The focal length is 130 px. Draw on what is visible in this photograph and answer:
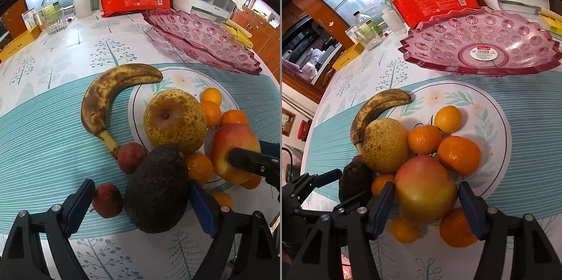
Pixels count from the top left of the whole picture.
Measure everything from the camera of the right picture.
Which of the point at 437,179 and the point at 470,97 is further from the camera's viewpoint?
the point at 470,97

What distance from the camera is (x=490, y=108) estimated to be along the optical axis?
0.161 metres

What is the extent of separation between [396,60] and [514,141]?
0.319m

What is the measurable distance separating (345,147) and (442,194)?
0.248 m

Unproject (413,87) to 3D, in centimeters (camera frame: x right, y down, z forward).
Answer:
(-1.6, -9.7, 23.2)

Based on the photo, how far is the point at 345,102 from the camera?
1.094 feet

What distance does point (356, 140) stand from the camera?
218 millimetres

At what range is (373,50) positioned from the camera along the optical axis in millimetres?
421

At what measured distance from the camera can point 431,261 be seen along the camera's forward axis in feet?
0.387

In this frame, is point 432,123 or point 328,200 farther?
point 328,200

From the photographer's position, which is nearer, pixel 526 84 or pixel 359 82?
pixel 526 84

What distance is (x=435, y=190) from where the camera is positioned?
0.303 ft

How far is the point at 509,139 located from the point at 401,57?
1.020 feet

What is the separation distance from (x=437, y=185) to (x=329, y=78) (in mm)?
1669

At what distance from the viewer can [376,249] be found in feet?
0.493

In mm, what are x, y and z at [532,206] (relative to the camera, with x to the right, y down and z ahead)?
(125, 73, 98)

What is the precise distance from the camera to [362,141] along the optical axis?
22.7 cm
